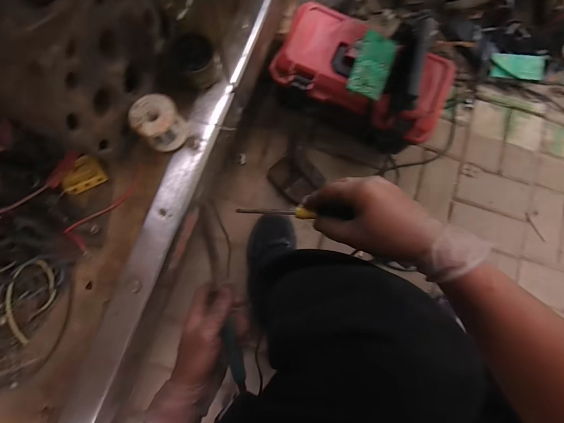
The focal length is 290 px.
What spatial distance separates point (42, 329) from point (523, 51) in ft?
3.934

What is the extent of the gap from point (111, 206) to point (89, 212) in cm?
3.0

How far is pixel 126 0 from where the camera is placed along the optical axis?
11.76 inches

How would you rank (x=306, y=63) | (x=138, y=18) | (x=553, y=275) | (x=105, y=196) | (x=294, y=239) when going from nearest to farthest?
1. (x=138, y=18)
2. (x=105, y=196)
3. (x=306, y=63)
4. (x=294, y=239)
5. (x=553, y=275)

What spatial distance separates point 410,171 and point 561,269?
1.462ft

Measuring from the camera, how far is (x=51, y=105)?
26.1 centimetres

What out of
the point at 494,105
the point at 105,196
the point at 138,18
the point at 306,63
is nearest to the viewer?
the point at 138,18

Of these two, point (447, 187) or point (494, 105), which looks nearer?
point (447, 187)

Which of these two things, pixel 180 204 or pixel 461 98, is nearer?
pixel 180 204

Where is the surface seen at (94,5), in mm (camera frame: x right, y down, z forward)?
(-172, -189, 266)

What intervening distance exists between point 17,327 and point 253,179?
50.3 centimetres

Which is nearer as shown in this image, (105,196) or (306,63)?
(105,196)

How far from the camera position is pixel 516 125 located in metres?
0.750

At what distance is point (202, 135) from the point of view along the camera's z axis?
1.342ft

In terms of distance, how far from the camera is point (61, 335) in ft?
1.174

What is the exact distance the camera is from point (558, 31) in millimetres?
750

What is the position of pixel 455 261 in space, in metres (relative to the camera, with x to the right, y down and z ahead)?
(0.146, 0.042, 0.245)

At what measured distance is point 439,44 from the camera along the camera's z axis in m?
0.790

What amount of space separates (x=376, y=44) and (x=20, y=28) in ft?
1.713

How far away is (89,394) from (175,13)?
0.520 m

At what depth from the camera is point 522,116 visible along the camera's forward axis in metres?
0.767

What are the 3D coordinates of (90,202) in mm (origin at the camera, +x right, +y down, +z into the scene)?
(-252, -11, 381)

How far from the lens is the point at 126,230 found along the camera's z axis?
1.249 feet
